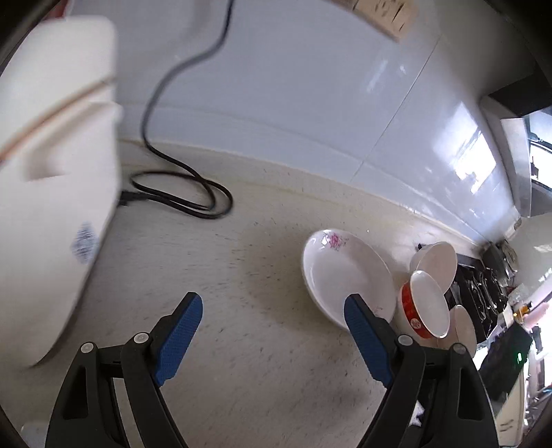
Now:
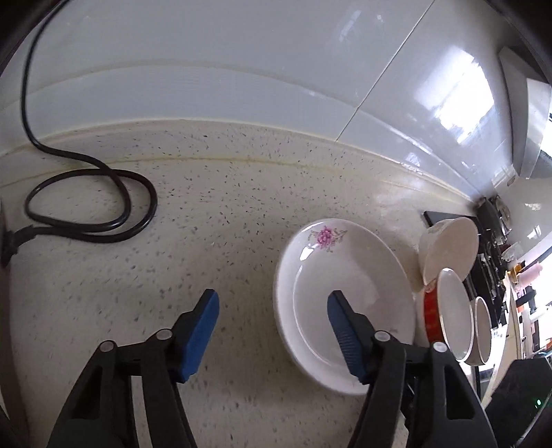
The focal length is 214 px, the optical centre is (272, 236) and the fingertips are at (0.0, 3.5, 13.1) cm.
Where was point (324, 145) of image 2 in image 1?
[341, 187]
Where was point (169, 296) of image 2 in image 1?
[238, 253]
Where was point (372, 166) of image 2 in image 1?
[377, 205]
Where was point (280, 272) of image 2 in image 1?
[304, 254]
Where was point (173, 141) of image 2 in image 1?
[244, 170]
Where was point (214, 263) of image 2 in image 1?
[266, 243]
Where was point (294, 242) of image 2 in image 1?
[313, 238]
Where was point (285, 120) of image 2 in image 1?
[316, 168]
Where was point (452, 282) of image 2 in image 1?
[429, 284]
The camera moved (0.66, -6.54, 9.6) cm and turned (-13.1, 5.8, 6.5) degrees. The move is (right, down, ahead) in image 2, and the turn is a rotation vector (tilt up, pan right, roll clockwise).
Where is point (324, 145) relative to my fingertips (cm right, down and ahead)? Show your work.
Match in image 1: (341, 187)
Lens distortion: too large to triangulate
Depth ≈ 22.5 cm
Right of the camera ≈ 6.0 cm
Down from the camera ≈ -10.5 cm
Offset = (right, down, depth) - fingertips = (6.0, -10.5, 22.5) - (0.0, 3.5, 13.1) = (6.0, -14.0, 9.4) cm
Would closing now pinch that exact spot? no
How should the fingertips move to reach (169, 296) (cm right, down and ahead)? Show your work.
Match in image 1: (238, 253)
Lens distortion: significant, but it mostly cancels in the depth
Corrected for the turn = (238, 253) rotated by (13.1, -5.8, -6.5) degrees = (214, 209)
Disparity in y = 209 - 296 = -87 px
Pixels from centre = 209 - 236 = -27 px
Depth = (focal length · move down - pixels from centre · move ahead) / disparity = (214 · (-6.54) - (-27) · 9.6) / (-87) = (-1399.56 - (-259.2)) / (-87) = -1140.36 / (-87) = 13.1 cm
Right of the camera ≈ -7.1 cm
Down from the camera ≈ 4.2 cm
Offset = (right, down, depth) - fingertips = (-7.1, 4.2, 13.1) - (0.0, 3.5, 13.1) = (-7.1, 0.7, 0.0) cm
Would closing now pinch that exact spot? no
